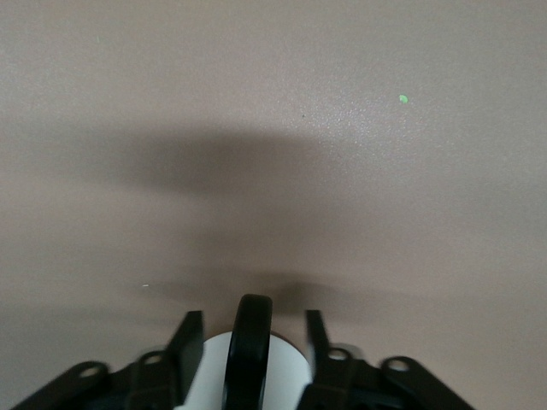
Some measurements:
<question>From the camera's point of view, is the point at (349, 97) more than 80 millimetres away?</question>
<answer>Yes.</answer>
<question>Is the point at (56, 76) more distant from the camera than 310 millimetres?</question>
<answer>No.</answer>
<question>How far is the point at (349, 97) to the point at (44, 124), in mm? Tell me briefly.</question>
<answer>Somewhere around 171 millimetres.</answer>
